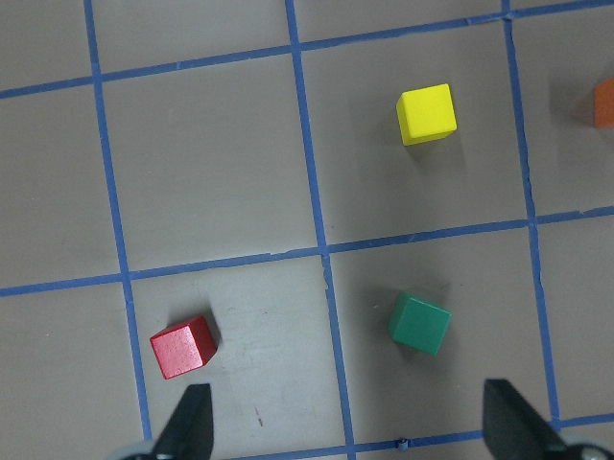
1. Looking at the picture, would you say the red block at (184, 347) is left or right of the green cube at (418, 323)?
left
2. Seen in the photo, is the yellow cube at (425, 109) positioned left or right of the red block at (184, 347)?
right
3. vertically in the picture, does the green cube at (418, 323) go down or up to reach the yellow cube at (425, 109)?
up
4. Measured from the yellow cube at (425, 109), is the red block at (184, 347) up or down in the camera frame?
down
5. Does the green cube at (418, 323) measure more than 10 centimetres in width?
no
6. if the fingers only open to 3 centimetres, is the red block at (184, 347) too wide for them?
yes
